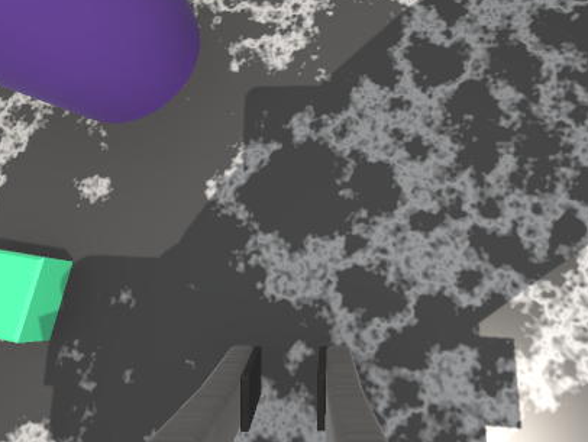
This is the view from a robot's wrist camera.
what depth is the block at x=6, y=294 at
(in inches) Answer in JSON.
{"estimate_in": 5.9}
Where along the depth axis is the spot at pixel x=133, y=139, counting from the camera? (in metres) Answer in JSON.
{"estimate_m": 0.169}
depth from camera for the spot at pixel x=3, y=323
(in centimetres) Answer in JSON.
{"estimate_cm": 14.9}
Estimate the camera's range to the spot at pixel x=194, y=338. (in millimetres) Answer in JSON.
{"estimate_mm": 147}
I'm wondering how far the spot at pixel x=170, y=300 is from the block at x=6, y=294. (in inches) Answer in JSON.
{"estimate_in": 2.0}
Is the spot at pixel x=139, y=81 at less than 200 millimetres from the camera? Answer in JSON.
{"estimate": true}
